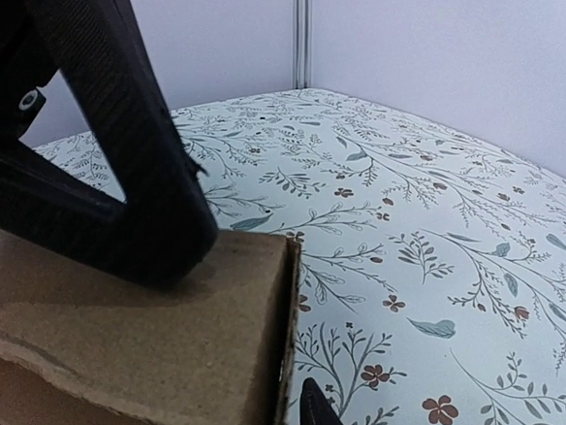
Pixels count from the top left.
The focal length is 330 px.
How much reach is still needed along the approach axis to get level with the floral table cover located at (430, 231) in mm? 142
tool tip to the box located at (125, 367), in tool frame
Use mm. 22 to the left, 48 up, 31 back
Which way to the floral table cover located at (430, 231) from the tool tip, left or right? right
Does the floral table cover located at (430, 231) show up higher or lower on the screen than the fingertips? higher
